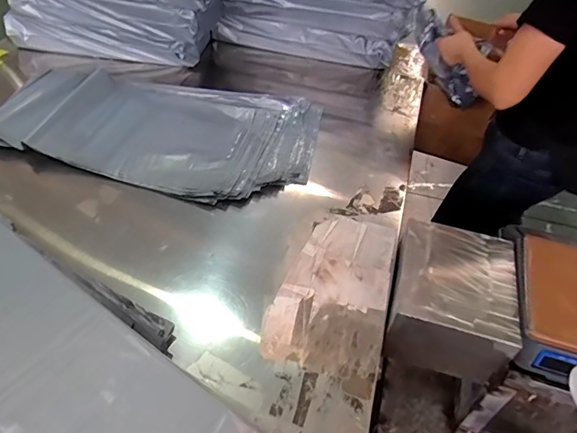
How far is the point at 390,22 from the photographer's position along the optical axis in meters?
1.36

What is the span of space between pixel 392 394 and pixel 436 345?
29.7cm

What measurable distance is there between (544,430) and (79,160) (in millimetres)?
1275

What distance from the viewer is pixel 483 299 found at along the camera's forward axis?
2.620ft

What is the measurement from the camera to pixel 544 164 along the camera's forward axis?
115.9 centimetres

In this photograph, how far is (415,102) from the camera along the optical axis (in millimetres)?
1415

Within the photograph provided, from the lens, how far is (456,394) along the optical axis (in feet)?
3.60

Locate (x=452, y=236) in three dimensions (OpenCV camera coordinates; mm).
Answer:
(314, 38, 894)

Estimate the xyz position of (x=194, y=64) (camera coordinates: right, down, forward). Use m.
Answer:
(-0.302, -0.486, 1.427)

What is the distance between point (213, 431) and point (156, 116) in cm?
85.1

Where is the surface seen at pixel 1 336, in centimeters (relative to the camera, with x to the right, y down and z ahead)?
(-42.7, 17.8, 64.4)

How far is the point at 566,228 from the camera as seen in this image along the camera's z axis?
8.083 ft

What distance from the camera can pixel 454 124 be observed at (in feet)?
4.90

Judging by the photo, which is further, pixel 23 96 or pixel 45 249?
pixel 23 96

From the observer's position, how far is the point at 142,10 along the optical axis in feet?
4.23

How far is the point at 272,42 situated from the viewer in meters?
1.53

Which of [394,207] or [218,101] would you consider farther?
[218,101]

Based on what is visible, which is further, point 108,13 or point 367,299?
point 108,13

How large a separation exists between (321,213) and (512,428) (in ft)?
2.05

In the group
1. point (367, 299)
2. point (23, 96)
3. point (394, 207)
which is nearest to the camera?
point (367, 299)

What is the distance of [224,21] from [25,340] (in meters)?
1.22

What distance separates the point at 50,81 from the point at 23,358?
898 millimetres

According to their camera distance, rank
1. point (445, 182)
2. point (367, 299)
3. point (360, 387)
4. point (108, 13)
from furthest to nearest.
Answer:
point (445, 182) > point (108, 13) > point (367, 299) > point (360, 387)
